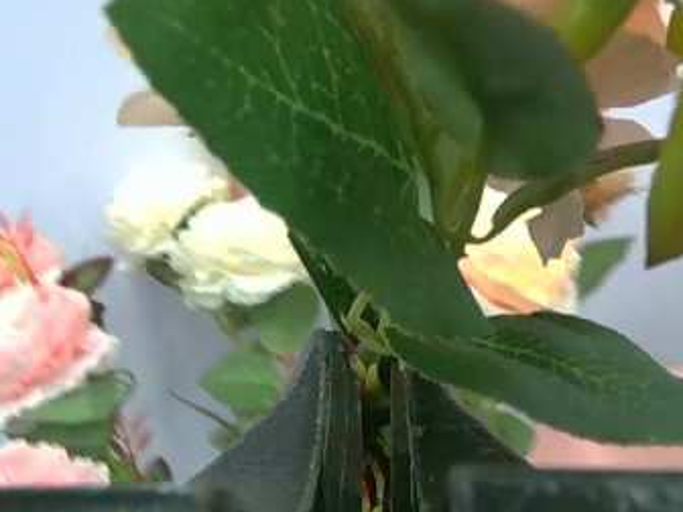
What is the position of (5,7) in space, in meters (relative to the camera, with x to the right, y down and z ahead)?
(-0.189, -0.141, 0.461)

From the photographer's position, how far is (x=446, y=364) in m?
0.108

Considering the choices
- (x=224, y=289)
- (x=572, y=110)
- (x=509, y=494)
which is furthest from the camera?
(x=224, y=289)

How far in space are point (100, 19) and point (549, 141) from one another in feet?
1.359

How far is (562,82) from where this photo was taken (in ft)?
0.302

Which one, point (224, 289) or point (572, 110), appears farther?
point (224, 289)

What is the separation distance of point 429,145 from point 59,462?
17.6 centimetres

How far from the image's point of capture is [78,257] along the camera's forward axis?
1.676ft

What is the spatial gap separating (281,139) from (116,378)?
313 millimetres

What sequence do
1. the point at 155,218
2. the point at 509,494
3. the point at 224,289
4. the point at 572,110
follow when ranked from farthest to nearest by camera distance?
the point at 155,218
the point at 224,289
the point at 572,110
the point at 509,494

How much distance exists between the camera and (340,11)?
0.328ft

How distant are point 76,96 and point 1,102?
45 millimetres

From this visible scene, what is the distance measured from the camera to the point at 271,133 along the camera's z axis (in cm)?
9.1

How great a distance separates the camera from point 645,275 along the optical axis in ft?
1.652

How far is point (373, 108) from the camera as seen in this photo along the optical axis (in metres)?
0.103

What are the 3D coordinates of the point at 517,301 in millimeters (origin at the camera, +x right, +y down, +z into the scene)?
(66, 17, 298)

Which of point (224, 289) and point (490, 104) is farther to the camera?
point (224, 289)

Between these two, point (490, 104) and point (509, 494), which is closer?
point (509, 494)

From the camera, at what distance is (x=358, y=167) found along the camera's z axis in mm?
100

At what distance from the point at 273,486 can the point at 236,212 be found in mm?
339

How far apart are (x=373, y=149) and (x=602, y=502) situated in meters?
0.073

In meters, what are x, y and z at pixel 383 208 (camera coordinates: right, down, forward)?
(0.005, -0.006, 0.102)

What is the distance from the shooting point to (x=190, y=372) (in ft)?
1.702
